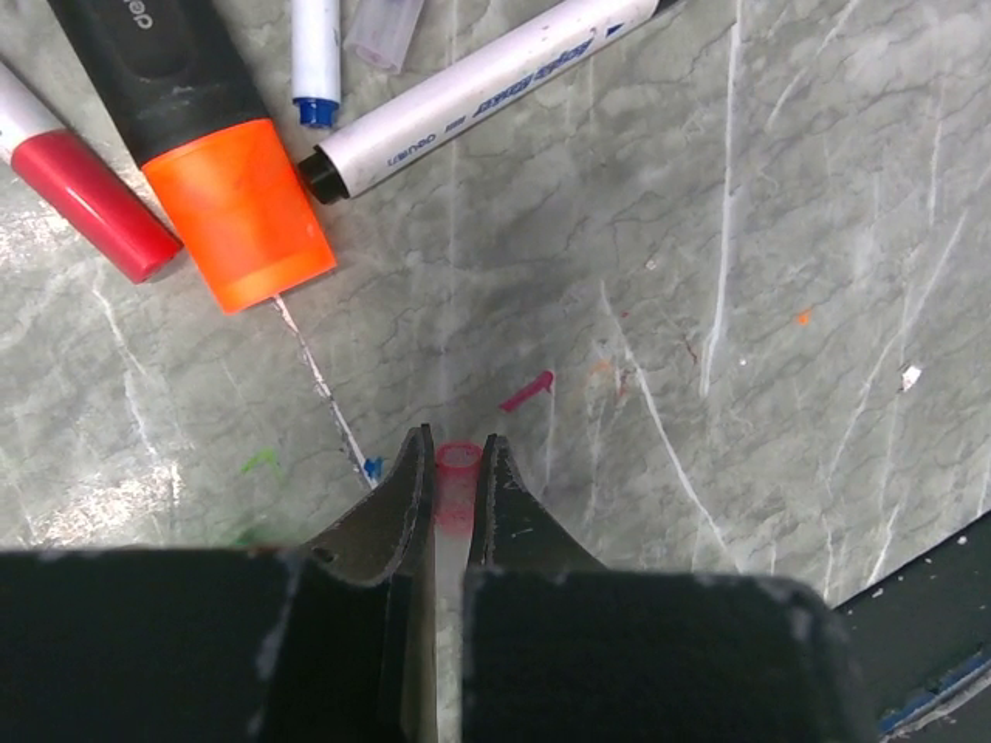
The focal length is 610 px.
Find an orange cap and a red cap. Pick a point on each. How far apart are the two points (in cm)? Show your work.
Orange cap: at (240, 217), depth ≈ 12.0 cm
Red cap: at (93, 202), depth ≈ 11.7 cm
Gap in the image plane ≈ 2.8 cm
Depth gap = 12.0 − 11.7 = 0.3 cm
Straight-line distance = √(gap in the image plane² + depth gap²) = √(2.8² + 0.3²) = 2.8 cm
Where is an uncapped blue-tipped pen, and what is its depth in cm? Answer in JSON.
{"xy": [315, 62], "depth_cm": 12.3}
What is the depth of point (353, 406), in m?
0.151
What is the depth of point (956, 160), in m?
0.188
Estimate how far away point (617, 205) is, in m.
0.159
